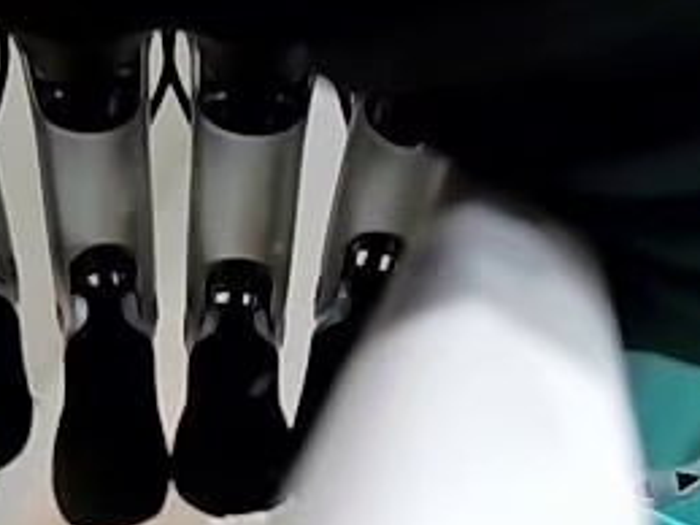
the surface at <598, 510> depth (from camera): 7.8 cm
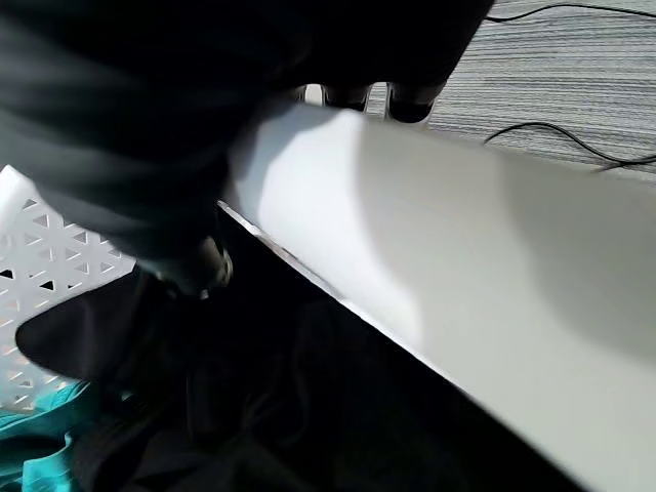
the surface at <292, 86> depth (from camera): 6.0 cm
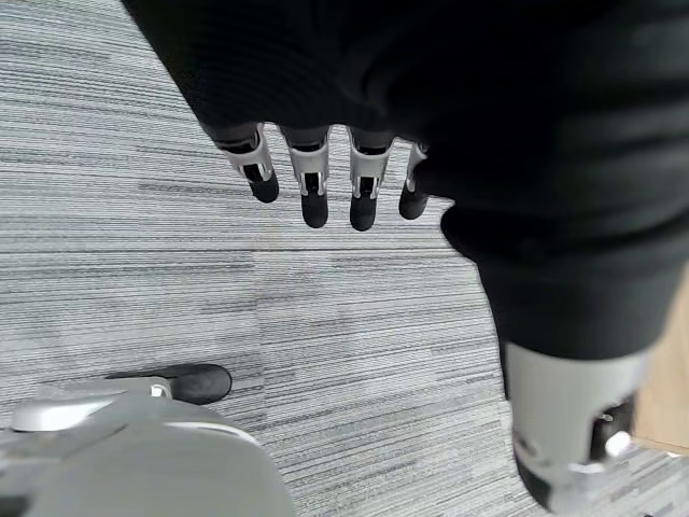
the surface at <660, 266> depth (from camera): 6.1 cm
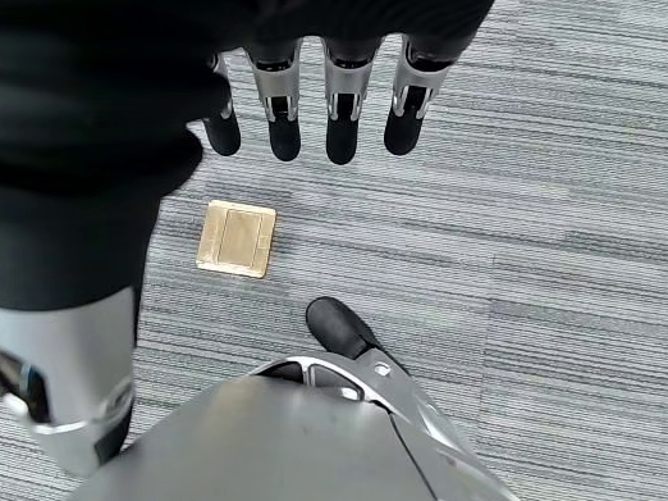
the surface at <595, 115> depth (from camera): 63.6 cm
